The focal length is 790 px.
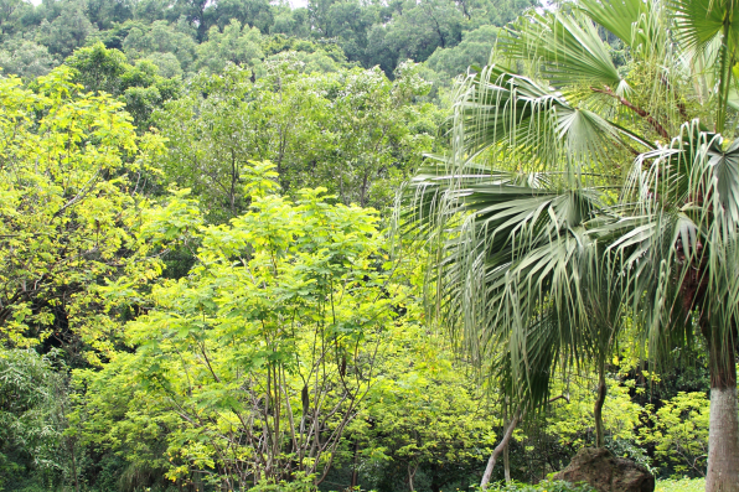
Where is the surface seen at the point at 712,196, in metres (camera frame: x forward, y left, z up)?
(6.58, -2.87, 0.41)

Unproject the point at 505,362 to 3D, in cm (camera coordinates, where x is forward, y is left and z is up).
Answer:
(795, -138, -118)

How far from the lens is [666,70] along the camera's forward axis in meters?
7.81

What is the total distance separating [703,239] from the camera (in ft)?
22.6

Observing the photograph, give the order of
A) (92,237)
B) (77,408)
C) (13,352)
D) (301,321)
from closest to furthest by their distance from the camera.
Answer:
1. (301,321)
2. (92,237)
3. (13,352)
4. (77,408)

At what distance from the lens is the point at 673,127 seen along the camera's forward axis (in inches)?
304

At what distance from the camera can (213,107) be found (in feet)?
78.3

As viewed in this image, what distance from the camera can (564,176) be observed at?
25.2 feet

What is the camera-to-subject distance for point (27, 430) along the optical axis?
20884 mm

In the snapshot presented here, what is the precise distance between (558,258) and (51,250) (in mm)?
9247

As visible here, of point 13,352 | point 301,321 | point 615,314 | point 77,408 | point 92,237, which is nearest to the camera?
point 615,314

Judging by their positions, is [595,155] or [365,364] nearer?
[595,155]

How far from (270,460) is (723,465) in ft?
18.1

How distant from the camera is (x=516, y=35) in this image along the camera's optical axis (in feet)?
27.0

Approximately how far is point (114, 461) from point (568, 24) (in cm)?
2032

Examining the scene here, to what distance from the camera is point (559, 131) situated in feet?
24.7

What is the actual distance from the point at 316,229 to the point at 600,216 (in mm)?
3880

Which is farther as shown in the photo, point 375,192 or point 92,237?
point 375,192

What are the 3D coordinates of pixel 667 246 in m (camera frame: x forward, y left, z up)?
(6.83, -2.59, 0.00)

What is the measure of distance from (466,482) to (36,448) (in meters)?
11.8

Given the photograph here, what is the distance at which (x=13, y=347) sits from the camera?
2207 cm

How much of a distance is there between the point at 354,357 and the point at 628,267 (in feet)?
15.6

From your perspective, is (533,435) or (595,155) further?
(533,435)
